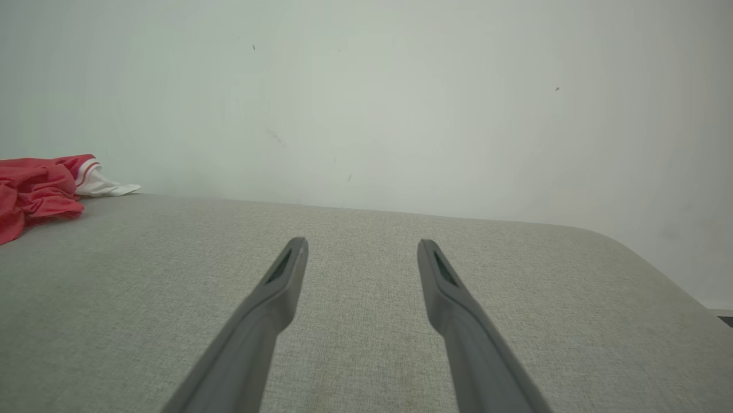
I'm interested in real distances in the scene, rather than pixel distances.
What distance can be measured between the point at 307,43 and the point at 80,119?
0.576 metres

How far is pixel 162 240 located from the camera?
33.2 cm

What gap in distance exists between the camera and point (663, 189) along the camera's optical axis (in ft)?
1.821

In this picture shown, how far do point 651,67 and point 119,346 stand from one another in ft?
2.677

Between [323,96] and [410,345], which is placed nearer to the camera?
[410,345]

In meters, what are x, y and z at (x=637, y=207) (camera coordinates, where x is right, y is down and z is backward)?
(0.577, 0.004, -0.578)

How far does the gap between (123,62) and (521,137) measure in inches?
32.30

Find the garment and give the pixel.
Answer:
[39,192]

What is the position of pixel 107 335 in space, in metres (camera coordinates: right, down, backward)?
(-0.201, 0.102, -0.212)

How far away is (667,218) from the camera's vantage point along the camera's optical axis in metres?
0.582

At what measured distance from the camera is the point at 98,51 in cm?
55.9

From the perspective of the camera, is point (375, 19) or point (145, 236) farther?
point (375, 19)

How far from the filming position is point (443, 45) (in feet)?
1.614

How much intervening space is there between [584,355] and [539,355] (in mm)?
40

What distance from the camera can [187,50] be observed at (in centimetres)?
54.0

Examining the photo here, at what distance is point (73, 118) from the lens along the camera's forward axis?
630 millimetres

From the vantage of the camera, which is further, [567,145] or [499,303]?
[567,145]

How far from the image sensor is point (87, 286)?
257 millimetres
